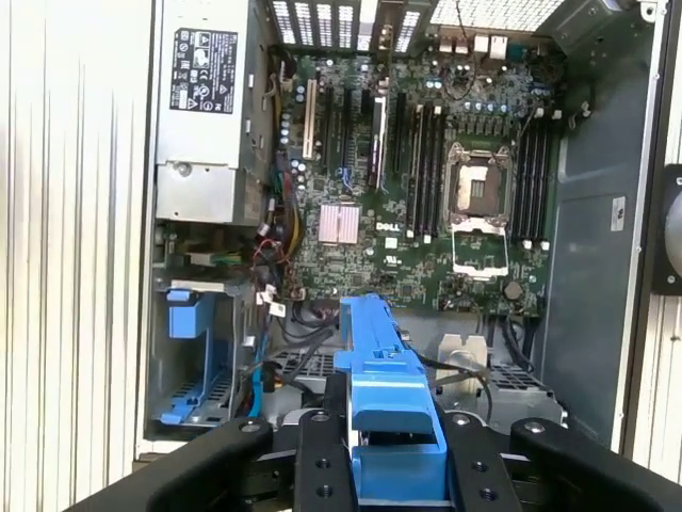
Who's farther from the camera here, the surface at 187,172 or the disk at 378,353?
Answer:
The surface at 187,172.
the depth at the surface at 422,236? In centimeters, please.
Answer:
About 48.9 cm.
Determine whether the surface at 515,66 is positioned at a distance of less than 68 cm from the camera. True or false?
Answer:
True.
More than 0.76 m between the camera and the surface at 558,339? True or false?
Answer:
False.
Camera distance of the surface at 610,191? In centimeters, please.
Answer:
About 39.2 cm.
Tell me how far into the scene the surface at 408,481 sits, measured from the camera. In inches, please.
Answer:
About 3.6 in.
